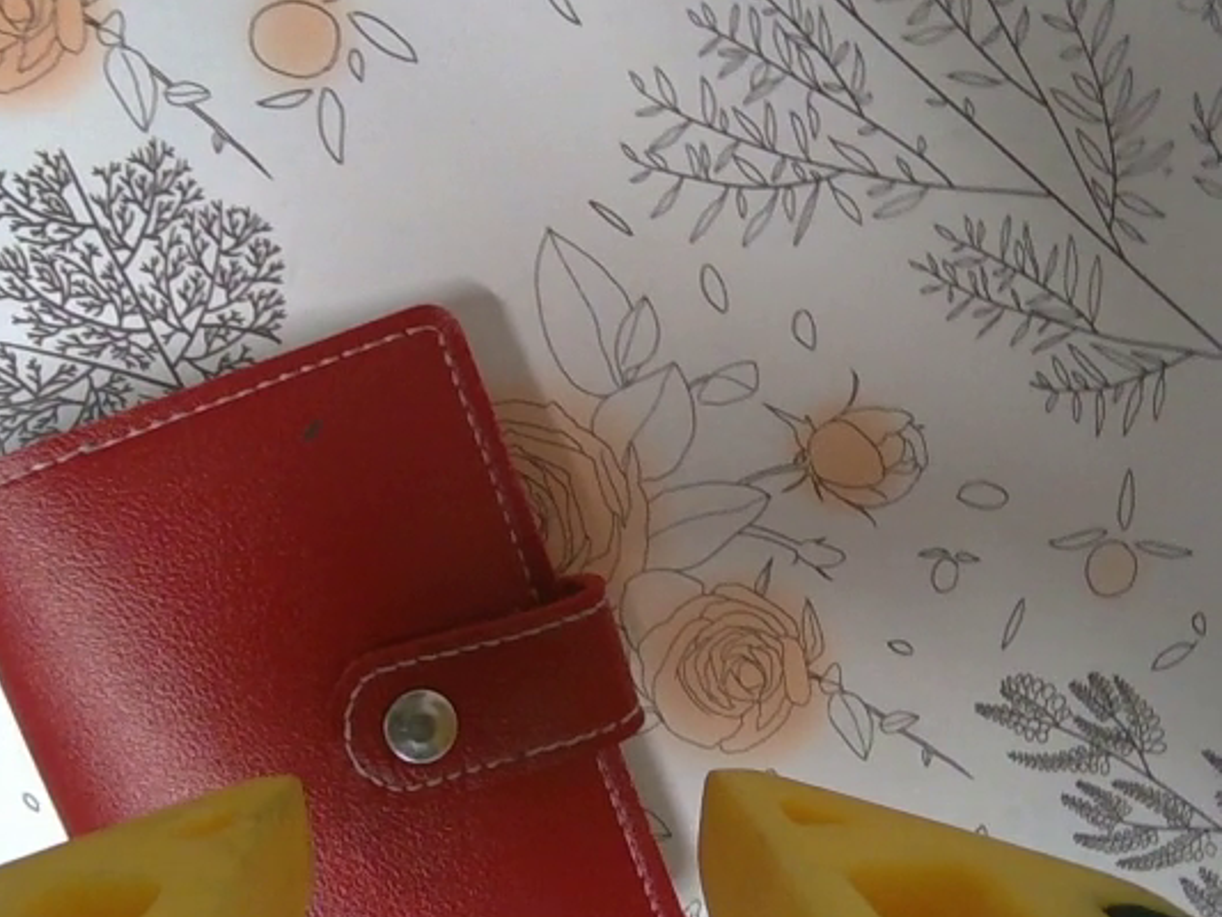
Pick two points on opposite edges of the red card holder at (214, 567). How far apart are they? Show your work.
True span ~ 8.0 cm
Edge pixels: (68, 830), (607, 605)
Apparent span = sqrt((607 - 68)**2 + (830 - 605)**2) = 584 px
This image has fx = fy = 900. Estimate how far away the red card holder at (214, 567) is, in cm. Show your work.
Depth = focal length * true span / apparent span = 900 * 8.0 / 584 = 12.3 cm
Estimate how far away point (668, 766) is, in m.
0.141
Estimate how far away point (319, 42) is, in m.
0.129
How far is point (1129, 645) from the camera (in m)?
0.145
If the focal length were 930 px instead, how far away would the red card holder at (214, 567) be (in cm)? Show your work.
Depth = focal length * true span / apparent span = 930 * 8.0 / 584 = 12.7 cm
